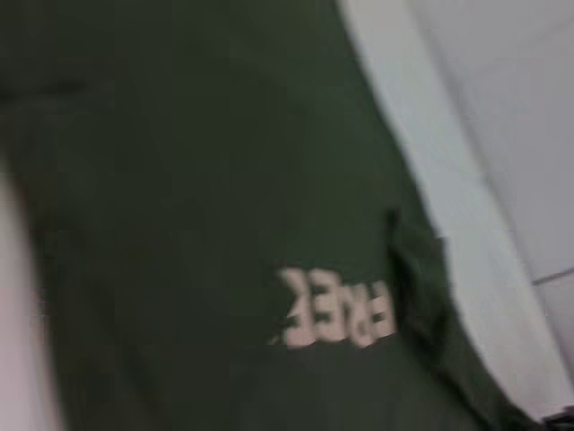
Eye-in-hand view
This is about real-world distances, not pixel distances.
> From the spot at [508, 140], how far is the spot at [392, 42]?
27.3 cm.
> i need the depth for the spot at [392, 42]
79.9 cm.
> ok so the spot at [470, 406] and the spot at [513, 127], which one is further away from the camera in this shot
The spot at [513, 127].
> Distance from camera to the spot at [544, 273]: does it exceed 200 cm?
No.
